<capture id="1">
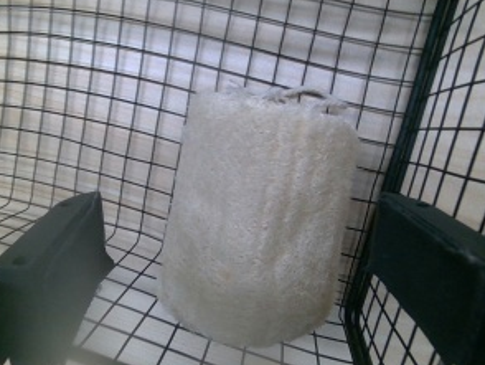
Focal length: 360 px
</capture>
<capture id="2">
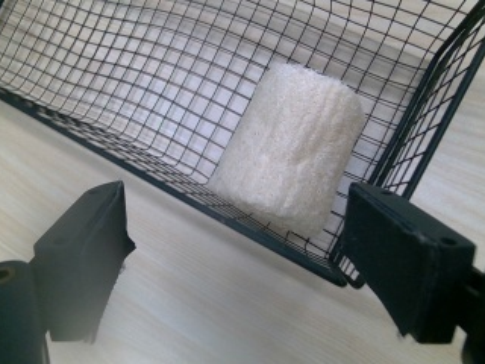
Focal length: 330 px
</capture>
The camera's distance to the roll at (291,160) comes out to 15.6 centimetres.
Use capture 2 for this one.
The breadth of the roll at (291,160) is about 5.8 centimetres.
